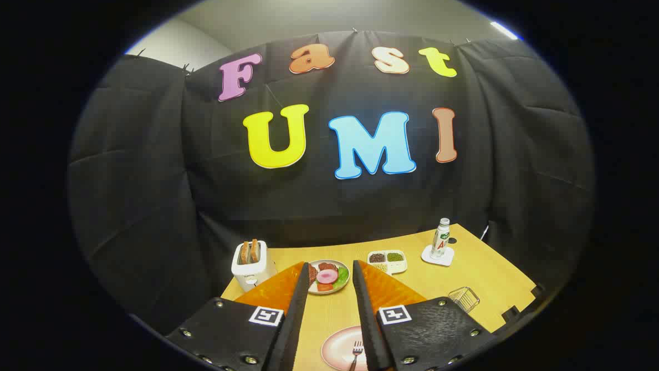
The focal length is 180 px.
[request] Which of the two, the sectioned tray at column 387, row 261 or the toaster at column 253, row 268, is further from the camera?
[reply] sectioned tray
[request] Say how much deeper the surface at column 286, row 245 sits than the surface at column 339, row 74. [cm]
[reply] 14.2
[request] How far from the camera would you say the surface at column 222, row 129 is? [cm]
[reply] 73.9
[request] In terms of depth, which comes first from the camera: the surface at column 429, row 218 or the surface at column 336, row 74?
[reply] surface at column 336, row 74
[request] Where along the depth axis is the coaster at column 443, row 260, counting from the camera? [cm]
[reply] 58.7
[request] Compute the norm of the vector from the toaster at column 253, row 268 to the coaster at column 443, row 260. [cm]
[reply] 71.5
